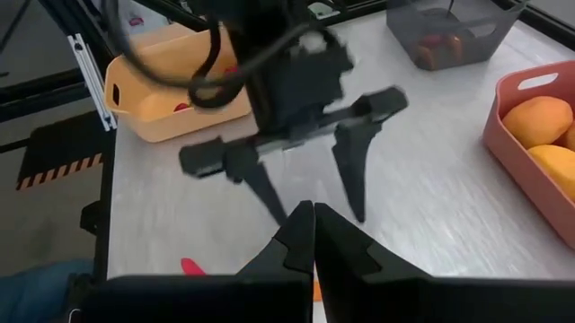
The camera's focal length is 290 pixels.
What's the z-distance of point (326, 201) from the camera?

13.6 inches.

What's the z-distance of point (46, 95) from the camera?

20.7 inches.

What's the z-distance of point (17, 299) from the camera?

19.9 inches.

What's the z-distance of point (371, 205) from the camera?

13.2 inches.

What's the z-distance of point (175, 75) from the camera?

19.0 inches.

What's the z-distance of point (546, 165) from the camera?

11.4 inches.

